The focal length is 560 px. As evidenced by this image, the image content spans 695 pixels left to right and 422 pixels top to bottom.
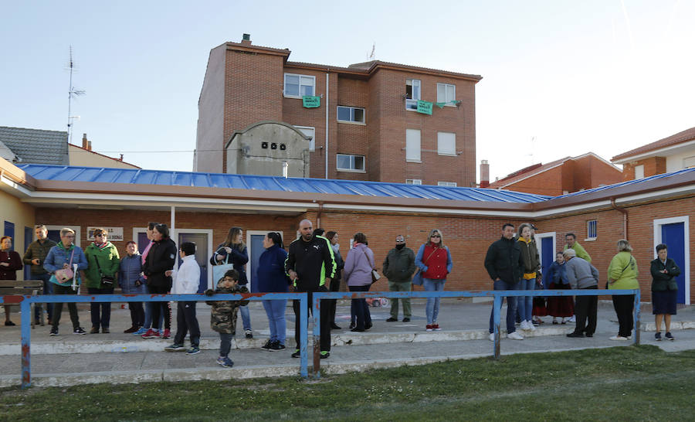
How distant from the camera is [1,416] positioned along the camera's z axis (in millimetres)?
4664

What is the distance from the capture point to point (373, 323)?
10.5m

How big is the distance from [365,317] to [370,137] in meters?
26.7

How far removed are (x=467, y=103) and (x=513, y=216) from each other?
19541mm

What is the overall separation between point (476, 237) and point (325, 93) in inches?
716

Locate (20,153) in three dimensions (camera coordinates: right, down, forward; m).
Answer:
(-17.41, -3.06, 29.92)

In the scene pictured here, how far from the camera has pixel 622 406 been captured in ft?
16.8

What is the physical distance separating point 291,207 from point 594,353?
10271mm

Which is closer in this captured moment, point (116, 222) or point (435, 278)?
point (435, 278)

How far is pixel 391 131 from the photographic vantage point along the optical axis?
34062 millimetres

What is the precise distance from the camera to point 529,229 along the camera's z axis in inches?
362

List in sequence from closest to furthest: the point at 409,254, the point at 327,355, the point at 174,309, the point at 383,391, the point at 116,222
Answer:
1. the point at 383,391
2. the point at 327,355
3. the point at 409,254
4. the point at 174,309
5. the point at 116,222

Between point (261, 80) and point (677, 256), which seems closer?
point (677, 256)

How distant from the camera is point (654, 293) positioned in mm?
9289

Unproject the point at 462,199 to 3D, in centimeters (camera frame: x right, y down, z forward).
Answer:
(389, -38, 1894)

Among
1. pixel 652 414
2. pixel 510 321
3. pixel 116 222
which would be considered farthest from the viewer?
pixel 116 222

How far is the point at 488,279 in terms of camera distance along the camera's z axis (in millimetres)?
18703

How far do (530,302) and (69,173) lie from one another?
13825 mm

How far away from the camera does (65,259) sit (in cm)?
917

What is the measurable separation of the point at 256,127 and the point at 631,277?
73.3 ft

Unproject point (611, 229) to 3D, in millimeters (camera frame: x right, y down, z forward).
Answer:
(7426, 533, 15828)

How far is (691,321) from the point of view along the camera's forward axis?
35.0ft
